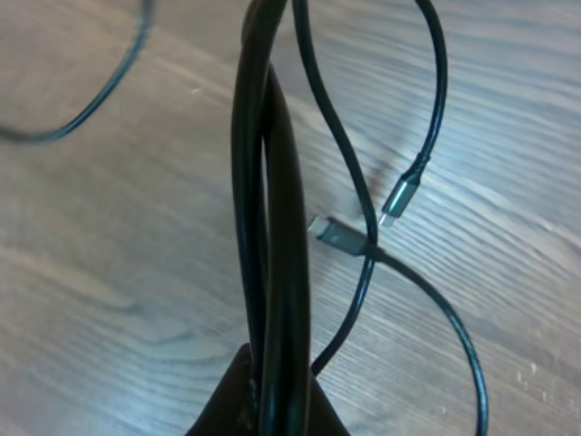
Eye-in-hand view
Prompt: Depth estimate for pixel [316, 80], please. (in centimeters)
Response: Around 26.1 cm.

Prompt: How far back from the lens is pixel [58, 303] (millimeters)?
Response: 275 mm from the camera.

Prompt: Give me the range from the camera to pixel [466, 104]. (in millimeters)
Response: 260 mm, roughly.

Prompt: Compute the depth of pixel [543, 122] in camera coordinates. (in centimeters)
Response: The camera is 26.0 cm from pixel [543, 122].

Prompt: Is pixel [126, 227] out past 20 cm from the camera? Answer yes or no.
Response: Yes.

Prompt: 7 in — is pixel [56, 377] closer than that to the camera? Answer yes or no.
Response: No.

